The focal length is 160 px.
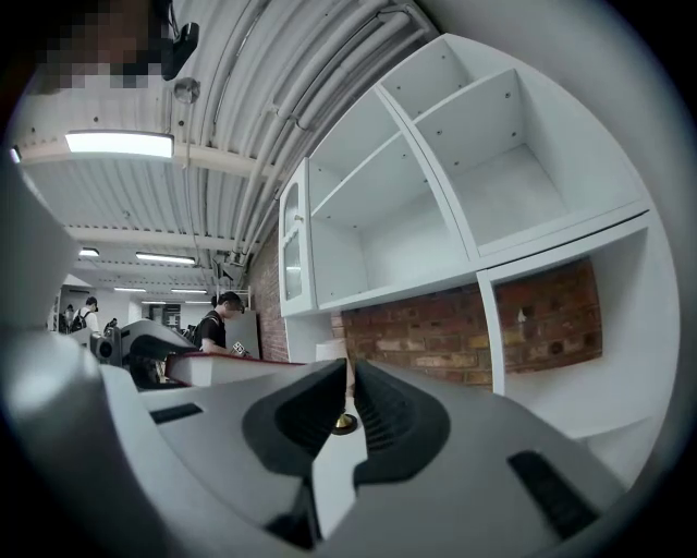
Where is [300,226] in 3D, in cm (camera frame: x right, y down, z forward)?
(-18.6, -19.0, 56.9)

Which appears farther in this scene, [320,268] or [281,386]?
[320,268]

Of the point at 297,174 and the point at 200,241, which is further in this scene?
the point at 200,241

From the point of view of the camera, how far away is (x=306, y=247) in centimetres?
51.6

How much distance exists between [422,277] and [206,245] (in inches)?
151.97

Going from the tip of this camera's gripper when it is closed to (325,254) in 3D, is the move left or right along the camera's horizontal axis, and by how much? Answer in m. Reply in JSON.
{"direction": "left", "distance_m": 0.082}

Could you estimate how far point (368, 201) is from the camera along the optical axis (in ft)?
1.672

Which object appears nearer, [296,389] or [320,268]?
[296,389]

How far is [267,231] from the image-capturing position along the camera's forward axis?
7.773 ft

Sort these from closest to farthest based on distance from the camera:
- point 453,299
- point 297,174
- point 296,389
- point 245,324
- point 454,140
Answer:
point 296,389 → point 454,140 → point 453,299 → point 297,174 → point 245,324

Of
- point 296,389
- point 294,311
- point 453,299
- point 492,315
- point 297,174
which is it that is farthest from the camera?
point 297,174

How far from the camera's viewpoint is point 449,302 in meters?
0.485

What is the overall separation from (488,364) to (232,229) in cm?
368.3

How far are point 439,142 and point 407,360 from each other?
69.9 cm

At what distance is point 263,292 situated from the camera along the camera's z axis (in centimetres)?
240.4

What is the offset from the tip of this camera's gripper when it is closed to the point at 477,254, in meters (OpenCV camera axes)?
(0.179, -0.086, 0.085)

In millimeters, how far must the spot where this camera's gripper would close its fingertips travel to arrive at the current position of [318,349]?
582

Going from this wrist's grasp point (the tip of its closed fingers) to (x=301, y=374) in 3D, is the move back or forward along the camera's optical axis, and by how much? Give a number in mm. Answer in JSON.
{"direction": "back", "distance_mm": 26}

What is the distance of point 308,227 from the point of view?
1.770 feet

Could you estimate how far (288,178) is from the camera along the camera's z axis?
1.393 metres

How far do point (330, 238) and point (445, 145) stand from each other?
45.6 cm

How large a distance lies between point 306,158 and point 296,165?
850 millimetres

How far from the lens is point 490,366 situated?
366 mm

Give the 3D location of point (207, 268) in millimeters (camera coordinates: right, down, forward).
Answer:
(-3597, -244, 3357)

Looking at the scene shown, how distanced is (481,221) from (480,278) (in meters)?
0.296

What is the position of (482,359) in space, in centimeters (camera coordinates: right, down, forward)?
(39.5, 24.2, 38.7)

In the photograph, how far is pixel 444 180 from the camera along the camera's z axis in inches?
8.85
